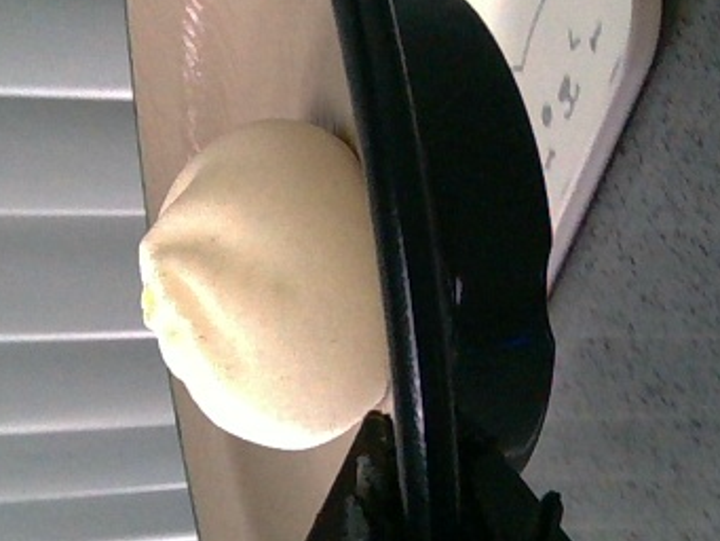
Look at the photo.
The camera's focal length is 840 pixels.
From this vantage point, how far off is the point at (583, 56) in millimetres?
around 312 millimetres
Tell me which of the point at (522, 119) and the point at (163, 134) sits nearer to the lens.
the point at (522, 119)
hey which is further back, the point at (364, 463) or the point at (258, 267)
the point at (258, 267)
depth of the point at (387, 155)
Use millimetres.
around 72 millimetres
